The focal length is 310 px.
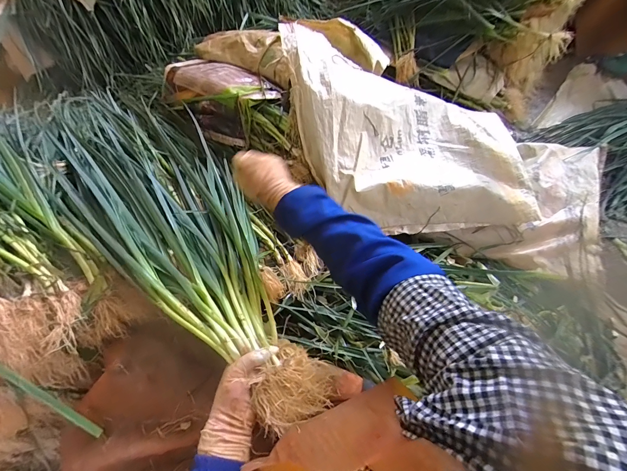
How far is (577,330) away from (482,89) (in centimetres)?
87.7

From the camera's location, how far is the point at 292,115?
0.757 metres

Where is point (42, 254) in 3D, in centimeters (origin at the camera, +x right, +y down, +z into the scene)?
(-47.7, 3.3, 53.7)

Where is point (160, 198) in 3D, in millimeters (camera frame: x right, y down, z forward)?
(-328, -80, 655)

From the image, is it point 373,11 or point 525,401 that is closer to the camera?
point 525,401

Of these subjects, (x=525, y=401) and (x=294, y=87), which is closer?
(x=525, y=401)

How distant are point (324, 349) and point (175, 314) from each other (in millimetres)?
362

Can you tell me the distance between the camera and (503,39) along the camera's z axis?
1.057 metres

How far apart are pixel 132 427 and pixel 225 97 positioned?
0.730 meters

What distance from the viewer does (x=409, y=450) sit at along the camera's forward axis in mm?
242

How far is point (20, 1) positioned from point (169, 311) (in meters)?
1.688

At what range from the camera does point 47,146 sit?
2.151 feet

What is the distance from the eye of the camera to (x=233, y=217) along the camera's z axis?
622mm

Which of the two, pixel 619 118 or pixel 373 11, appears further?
pixel 373 11

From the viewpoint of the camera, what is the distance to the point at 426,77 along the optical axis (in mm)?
1187

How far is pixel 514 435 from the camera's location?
7.48 inches

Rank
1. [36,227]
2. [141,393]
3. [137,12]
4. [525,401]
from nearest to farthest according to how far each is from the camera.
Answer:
[525,401] → [141,393] → [36,227] → [137,12]

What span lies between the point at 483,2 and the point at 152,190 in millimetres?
1201

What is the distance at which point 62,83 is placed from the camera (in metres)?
1.290

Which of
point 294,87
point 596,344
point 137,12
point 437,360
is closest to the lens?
point 437,360

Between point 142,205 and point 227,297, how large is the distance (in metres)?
0.299

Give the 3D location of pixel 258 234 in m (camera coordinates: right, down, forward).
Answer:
(-0.136, -0.003, 0.764)

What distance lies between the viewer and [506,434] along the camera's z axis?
193 millimetres
